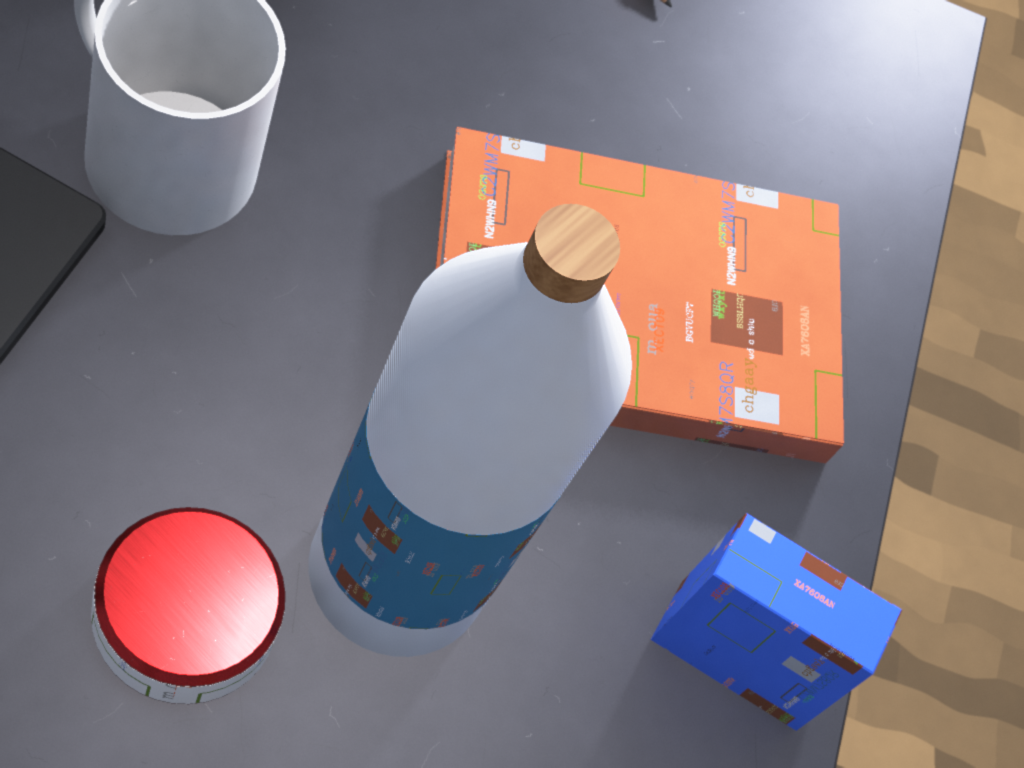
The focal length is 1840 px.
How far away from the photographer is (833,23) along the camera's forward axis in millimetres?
1119

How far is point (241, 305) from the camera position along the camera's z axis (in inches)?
36.67

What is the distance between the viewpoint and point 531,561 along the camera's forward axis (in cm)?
90.8

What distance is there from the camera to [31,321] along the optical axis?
89.3 cm

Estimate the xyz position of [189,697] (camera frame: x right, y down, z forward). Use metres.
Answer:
(-0.144, 0.140, 0.820)

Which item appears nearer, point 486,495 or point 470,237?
point 486,495

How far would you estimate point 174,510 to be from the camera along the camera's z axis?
838mm

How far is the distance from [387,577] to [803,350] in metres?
0.296

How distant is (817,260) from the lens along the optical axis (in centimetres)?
100.5

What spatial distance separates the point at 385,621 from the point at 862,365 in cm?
33.0

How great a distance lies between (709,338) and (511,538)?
254mm

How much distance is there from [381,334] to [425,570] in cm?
20.3

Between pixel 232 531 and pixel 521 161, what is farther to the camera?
pixel 521 161

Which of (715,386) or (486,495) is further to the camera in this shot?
(715,386)

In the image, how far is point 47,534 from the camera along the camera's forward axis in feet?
2.797

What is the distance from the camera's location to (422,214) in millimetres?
983

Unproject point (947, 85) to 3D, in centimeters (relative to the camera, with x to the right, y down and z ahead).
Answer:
(26.5, -18.2, 112.0)
